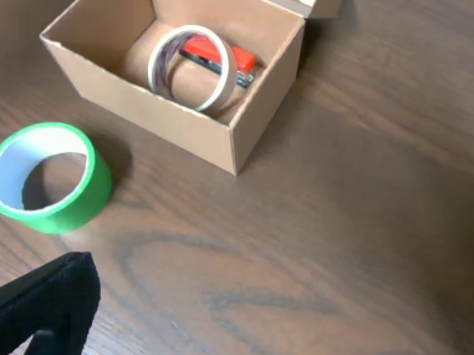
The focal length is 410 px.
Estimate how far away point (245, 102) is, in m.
0.324
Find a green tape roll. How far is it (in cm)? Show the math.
Pixel: (45, 140)
Edges: (14, 133), (77, 227)
Apparent span = sqrt((77 - 14)**2 + (227 - 133)**2) = 113 px
True span ~ 9.9 cm
Distance from the camera = focal length * true span / apparent span = 410 * 9.9 / 113 = 35.9 cm
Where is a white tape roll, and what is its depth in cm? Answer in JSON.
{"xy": [224, 87], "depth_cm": 39.1}
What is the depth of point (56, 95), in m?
0.428
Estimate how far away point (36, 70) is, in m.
0.441
